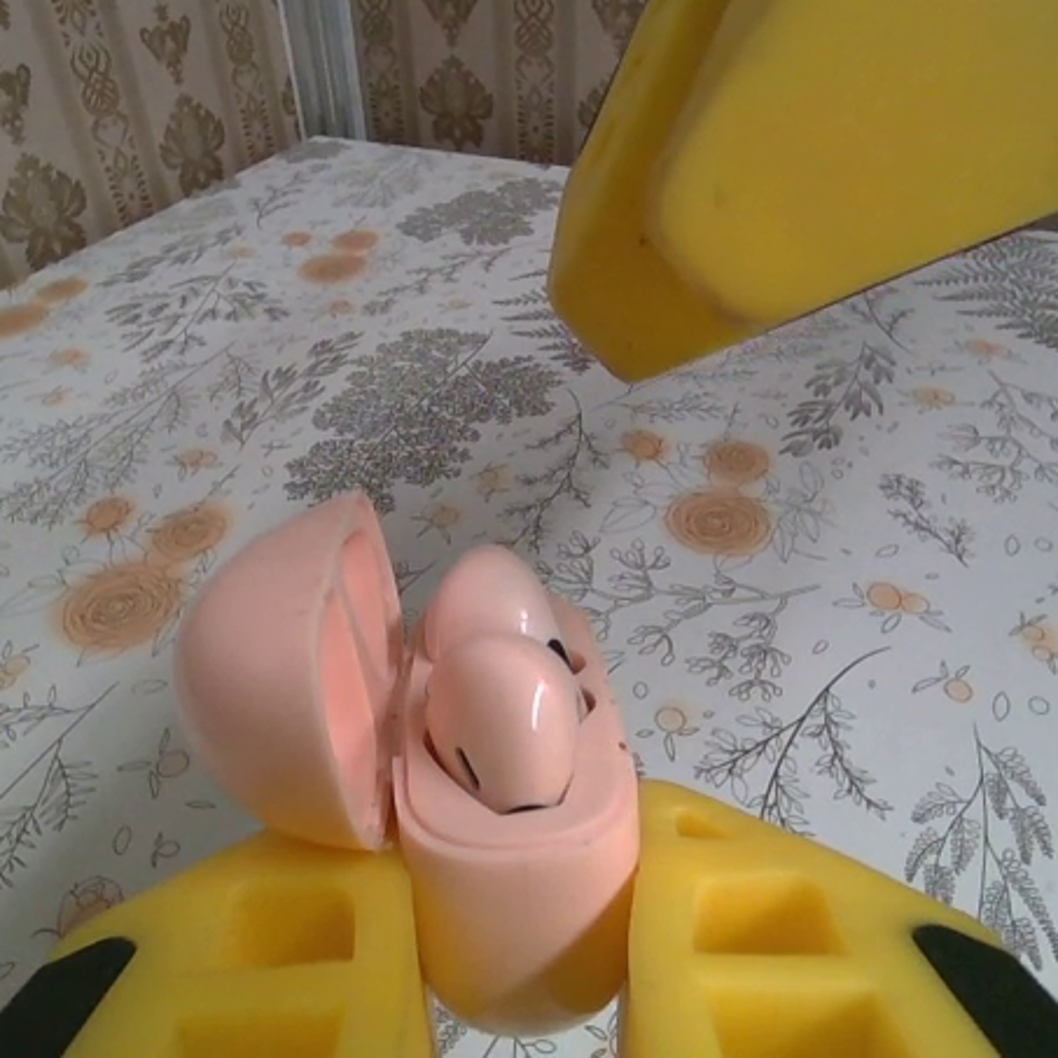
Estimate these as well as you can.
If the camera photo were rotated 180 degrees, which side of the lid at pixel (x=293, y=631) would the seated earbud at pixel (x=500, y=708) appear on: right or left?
Left
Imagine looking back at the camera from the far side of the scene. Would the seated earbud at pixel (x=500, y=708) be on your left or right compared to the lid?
Left
